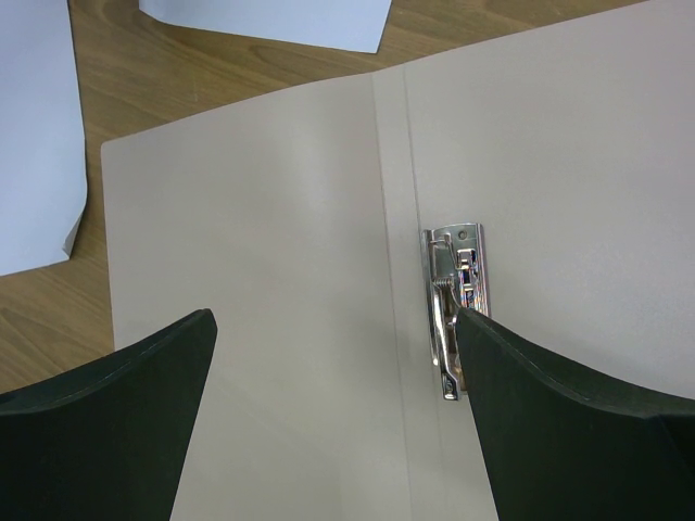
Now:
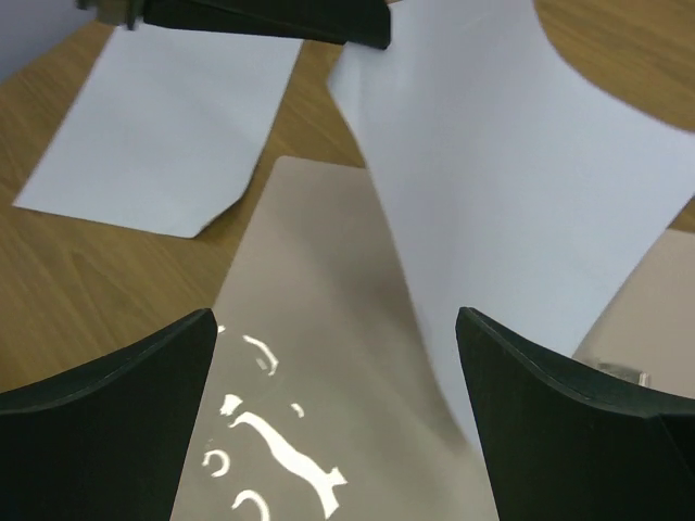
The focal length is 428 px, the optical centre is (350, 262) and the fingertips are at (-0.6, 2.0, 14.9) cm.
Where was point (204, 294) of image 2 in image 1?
[102, 304]
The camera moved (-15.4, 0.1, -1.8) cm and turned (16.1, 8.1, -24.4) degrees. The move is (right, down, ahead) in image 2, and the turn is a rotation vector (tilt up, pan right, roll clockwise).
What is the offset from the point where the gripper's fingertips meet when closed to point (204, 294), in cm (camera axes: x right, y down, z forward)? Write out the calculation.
Match in image 1: (102, 304)
Lens distortion: small
With the camera's turn undone = (102, 304) rotated by (-16.1, -8.1, 24.4) degrees = (-17, 300)
Shift in x = -17 - 204 = -221 px
Pixels from centre = -17 - 350 = -367 px
Depth = (focal length * move right - pixels from centre * move ahead) / shift = (428 * (-15.4) - (-367) * (-1.8)) / (-221) = (-6591.2 - 660.6) / (-221) = -7251.8 / (-221) = 32.8 cm
Right of the camera = (x - centre x) * depth / focal length = (204 - 350) * 32.8 / 428 = -11.2 cm
Down from the camera = (y - centre y) * depth / focal length = (294 - 262) * 32.8 / 428 = 2.5 cm
Offset = (right, down, depth) - fingertips = (-11.2, 2.5, 32.8) - (-0.6, 2.0, 14.9) = (-10.6, 0.5, 17.9) cm
Between the fingers? no
